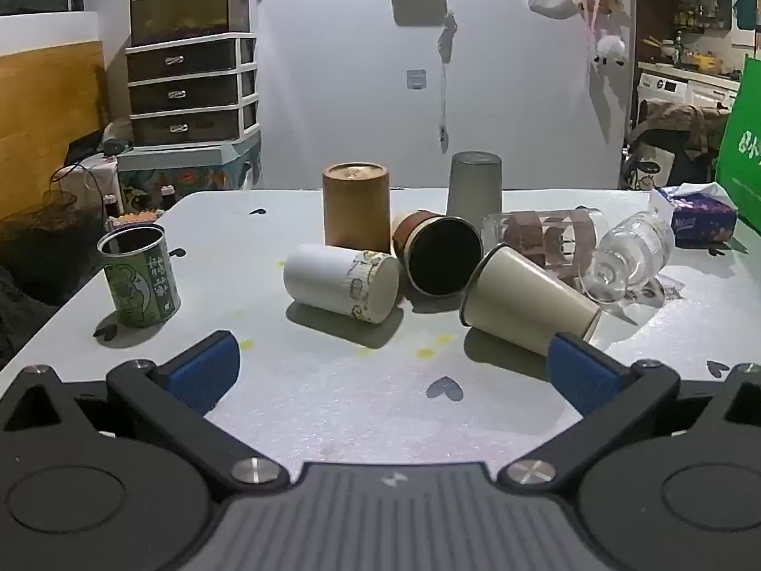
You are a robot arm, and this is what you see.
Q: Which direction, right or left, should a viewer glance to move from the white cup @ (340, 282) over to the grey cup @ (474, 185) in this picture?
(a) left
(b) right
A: (b)
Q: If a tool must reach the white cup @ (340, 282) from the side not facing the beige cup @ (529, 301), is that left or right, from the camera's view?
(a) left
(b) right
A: (a)
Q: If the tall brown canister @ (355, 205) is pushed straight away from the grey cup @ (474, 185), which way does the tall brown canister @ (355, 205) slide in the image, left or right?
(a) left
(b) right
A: (a)
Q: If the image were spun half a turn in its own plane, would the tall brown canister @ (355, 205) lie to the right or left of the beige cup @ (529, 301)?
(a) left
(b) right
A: (b)
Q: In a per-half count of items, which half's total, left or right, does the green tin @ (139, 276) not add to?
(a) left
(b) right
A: (b)
